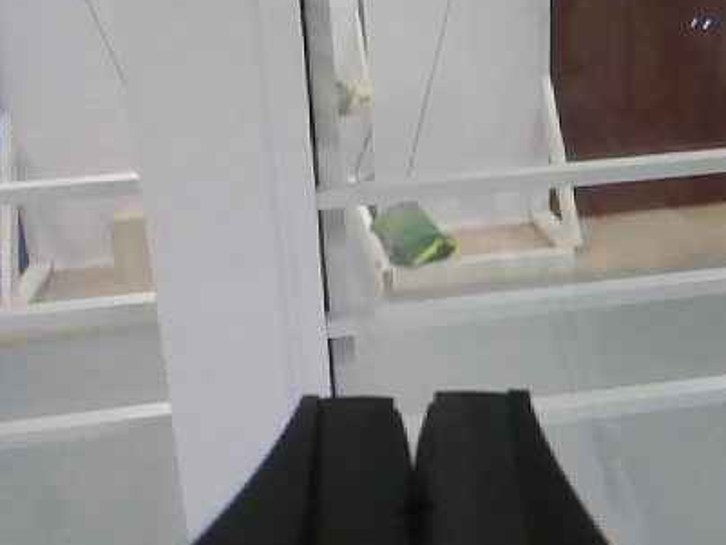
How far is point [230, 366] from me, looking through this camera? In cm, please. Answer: ~43.8 centimeters
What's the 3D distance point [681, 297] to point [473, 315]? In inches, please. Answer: ~4.3 inches
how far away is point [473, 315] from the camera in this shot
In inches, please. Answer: ~18.1 inches
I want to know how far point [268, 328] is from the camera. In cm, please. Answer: ~43.3 centimeters
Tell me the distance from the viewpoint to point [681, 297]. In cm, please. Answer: ~46.2 centimeters
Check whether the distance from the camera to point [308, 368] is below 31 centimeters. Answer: no
